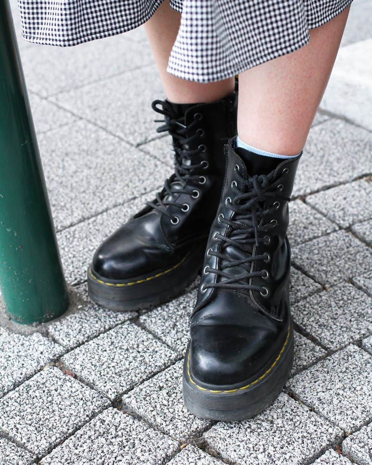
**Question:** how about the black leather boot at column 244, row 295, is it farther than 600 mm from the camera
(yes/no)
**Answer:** Yes.

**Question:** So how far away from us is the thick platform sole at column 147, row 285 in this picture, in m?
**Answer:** 1.01 m.

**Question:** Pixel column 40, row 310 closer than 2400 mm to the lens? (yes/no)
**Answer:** Yes.

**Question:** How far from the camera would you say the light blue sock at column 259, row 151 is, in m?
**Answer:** 0.89 m.

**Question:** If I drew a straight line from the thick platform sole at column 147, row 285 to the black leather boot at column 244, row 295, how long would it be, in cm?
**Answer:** 16 cm.

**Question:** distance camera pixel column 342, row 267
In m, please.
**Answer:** 1.08 m.

